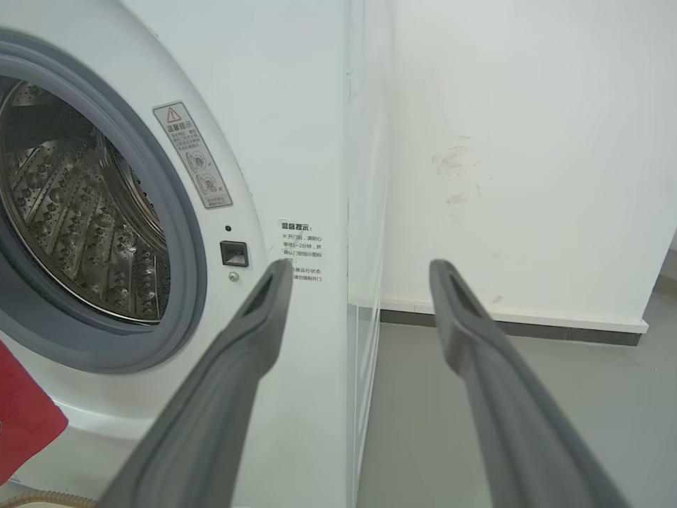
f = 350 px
Distance of point column 601, row 312 from camera < 70 inches? Reply YES or NO.
YES.
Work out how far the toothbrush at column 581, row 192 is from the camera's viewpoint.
I can't answer that: there isn't a toothbrush in the photo.
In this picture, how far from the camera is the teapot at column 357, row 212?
The camera can't see the teapot from here.
Point to the white wall, then give the depth in inches.
column 541, row 155, 29.7 inches
Can you tell how far point column 339, row 423 is from the camera?
Around 13.3 inches.
